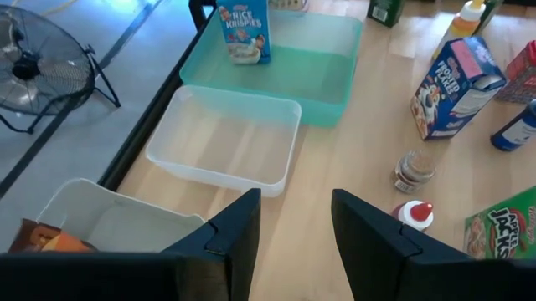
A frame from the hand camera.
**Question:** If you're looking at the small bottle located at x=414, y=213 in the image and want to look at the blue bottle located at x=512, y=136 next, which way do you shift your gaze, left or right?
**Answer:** right

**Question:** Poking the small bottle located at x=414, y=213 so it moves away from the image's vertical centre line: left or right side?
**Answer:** left

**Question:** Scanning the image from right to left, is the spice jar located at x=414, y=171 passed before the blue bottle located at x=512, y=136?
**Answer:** no

